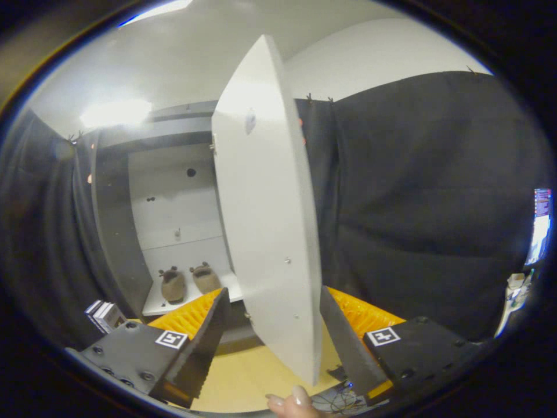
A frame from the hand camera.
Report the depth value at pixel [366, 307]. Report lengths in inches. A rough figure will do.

Close to 4 inches.

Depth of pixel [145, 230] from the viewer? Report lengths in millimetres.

About 600 millimetres.

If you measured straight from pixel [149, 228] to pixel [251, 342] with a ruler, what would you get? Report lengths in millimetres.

Around 644 millimetres.

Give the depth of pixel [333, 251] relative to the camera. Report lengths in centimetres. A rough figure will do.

Depth: 111 centimetres.

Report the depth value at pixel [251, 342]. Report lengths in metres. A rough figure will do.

I'd say 0.55 metres.

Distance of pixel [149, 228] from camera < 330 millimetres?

No.

